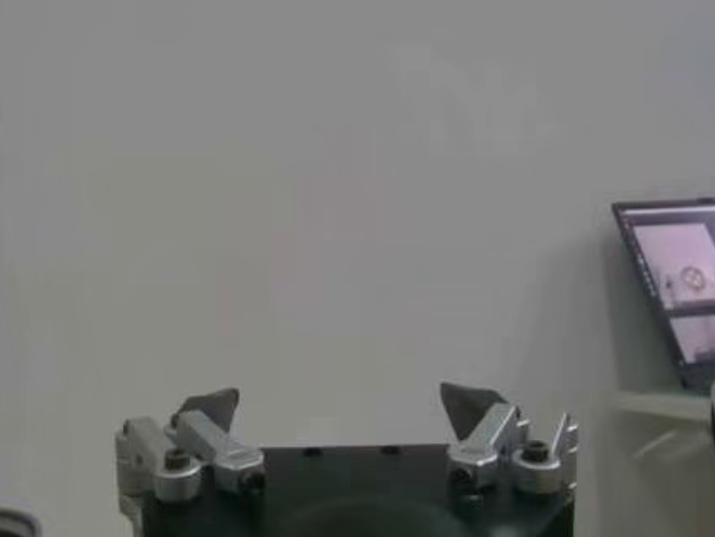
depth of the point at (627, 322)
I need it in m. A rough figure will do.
0.76

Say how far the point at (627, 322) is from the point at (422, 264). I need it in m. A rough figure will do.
0.30

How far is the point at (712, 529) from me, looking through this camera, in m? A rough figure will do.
0.73

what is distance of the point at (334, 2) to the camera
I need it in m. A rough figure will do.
0.72

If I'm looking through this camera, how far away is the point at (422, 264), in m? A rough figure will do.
0.71

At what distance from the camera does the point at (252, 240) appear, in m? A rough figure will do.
0.67

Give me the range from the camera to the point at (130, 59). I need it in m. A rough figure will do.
0.66

